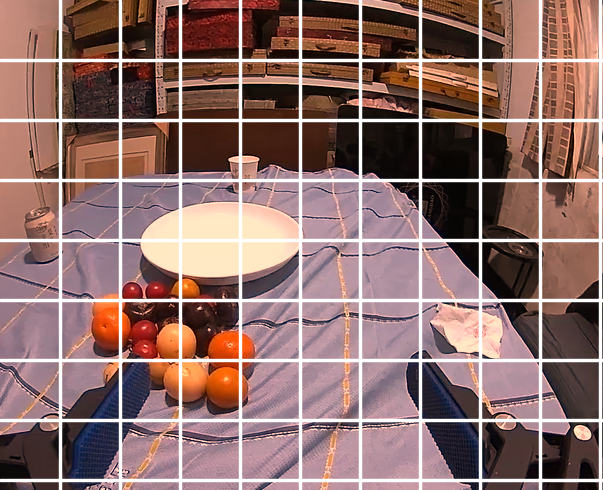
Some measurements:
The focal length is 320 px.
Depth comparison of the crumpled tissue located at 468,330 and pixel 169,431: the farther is the crumpled tissue located at 468,330.
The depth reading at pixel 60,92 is 50.8 in.
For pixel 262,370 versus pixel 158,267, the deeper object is pixel 158,267.
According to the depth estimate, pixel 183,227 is 21.5 in from the camera.
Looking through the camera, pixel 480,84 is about 55.2 in away.
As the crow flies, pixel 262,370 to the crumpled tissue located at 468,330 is 9.7 in.
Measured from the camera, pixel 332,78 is 57.1 in away.
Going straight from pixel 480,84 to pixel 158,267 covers 71.3 in.
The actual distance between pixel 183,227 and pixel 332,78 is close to 50.0 in.
